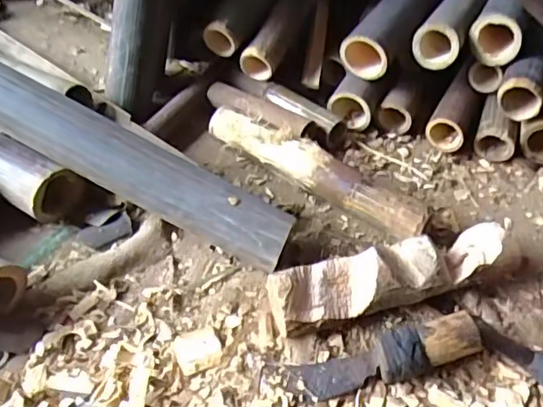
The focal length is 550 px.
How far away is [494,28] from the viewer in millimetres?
775

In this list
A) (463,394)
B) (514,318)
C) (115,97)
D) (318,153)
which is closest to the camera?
(463,394)

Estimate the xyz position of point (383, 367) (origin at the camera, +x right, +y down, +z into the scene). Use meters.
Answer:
(0.114, 0.166, 0.555)

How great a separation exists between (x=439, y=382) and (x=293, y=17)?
2.278 feet

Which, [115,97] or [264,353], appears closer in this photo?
[264,353]

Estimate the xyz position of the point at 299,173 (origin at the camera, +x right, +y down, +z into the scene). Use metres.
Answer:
(0.039, -0.041, 0.749)

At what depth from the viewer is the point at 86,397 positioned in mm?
547

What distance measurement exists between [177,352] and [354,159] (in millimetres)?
388

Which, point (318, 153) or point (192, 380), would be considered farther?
point (318, 153)

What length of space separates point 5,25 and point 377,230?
82.6 centimetres

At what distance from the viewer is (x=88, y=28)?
1103mm

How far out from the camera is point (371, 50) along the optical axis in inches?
32.17

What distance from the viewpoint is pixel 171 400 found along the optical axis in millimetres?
552

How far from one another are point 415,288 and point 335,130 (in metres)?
0.305

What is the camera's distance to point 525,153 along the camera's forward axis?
798 millimetres

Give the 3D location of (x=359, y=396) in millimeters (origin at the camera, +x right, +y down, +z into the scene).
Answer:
(89, 193, 554)

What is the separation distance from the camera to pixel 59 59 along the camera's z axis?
100.6 cm

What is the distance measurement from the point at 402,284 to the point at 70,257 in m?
0.388

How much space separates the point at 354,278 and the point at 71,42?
737mm

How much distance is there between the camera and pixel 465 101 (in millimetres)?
831

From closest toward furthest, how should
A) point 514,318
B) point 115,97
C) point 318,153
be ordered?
1. point 514,318
2. point 318,153
3. point 115,97

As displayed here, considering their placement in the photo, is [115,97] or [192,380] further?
[115,97]

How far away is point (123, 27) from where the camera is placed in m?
0.803
